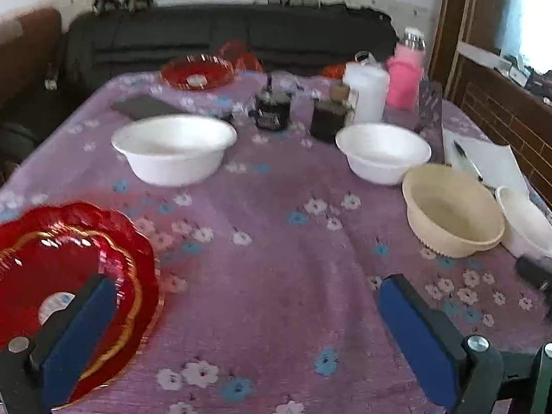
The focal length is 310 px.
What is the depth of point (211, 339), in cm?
22.9
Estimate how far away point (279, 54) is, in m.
1.465
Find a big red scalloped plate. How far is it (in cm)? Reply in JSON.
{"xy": [33, 263], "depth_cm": 25.0}
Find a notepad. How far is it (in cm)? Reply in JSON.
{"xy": [496, 164], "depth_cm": 45.7}
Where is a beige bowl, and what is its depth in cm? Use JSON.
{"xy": [454, 214], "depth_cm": 35.6}
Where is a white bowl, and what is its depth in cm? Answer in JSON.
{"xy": [151, 143], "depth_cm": 41.7}
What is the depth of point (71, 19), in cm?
148.7
